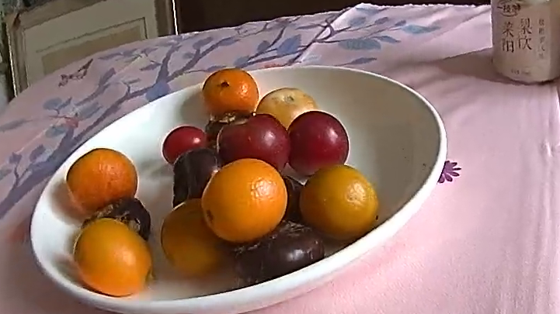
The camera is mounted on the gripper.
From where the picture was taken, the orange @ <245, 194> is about 19.4 cm away.
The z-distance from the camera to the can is 33.9 cm.
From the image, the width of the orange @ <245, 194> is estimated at 3.7 cm.
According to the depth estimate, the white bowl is 30.5 cm from the camera.
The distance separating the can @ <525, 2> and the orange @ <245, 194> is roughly 28.6 cm.
